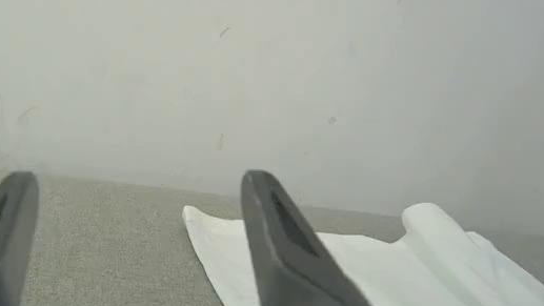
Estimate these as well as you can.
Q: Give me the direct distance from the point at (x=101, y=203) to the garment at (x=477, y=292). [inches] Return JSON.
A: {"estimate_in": 10.8}
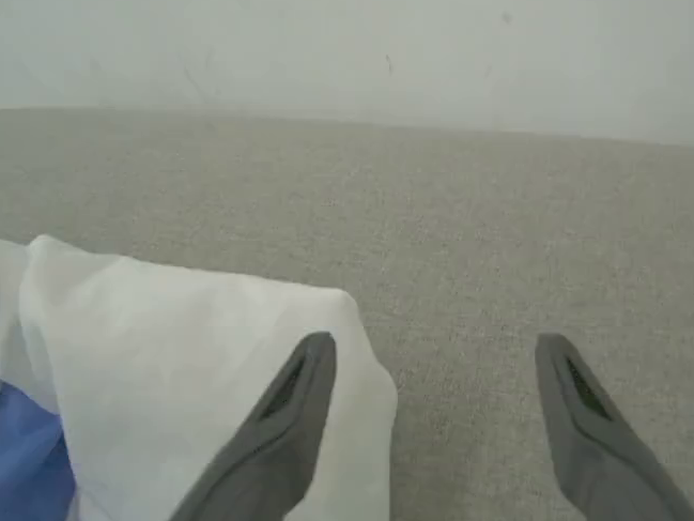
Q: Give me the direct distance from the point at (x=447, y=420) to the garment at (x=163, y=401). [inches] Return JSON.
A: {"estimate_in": 4.4}
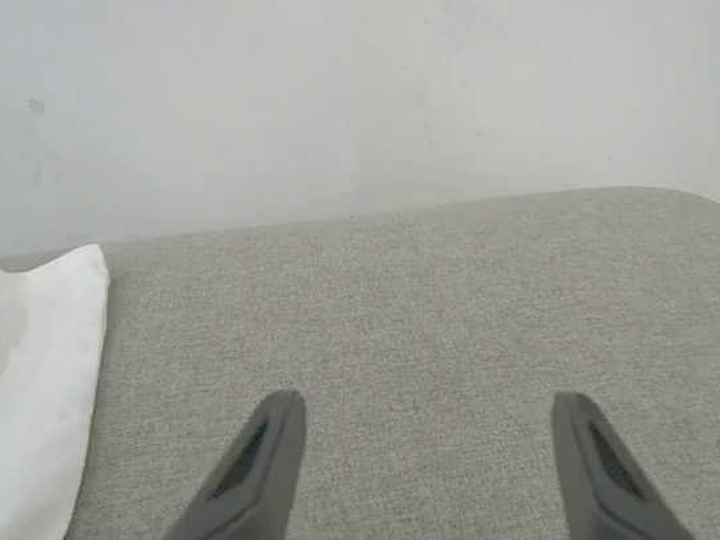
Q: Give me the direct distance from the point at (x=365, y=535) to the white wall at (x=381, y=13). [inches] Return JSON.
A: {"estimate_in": 14.5}
